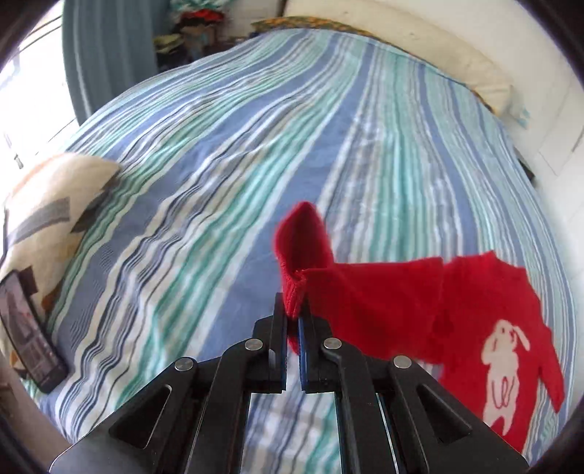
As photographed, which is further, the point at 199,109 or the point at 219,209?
the point at 199,109

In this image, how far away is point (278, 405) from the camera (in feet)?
0.548

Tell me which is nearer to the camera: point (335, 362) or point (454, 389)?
point (335, 362)

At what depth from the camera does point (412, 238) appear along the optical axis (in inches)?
11.49

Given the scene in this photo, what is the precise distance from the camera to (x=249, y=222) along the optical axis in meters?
0.273

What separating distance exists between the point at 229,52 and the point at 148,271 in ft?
3.410

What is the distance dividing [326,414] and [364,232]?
221 mm

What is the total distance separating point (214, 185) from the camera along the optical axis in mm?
300

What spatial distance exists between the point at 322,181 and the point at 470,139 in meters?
0.866

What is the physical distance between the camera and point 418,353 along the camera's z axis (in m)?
0.198

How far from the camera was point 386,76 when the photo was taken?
0.801 meters

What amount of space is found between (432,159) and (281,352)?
1.835 ft

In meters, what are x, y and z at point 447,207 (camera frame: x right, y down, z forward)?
(0.295, -0.063, 0.345)

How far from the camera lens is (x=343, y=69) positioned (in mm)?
785

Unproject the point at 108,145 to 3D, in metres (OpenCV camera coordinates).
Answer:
(-0.378, -0.199, 0.325)

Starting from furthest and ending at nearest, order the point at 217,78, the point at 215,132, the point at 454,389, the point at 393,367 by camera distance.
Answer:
the point at 217,78 > the point at 215,132 > the point at 454,389 > the point at 393,367

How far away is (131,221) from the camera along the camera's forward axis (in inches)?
9.72
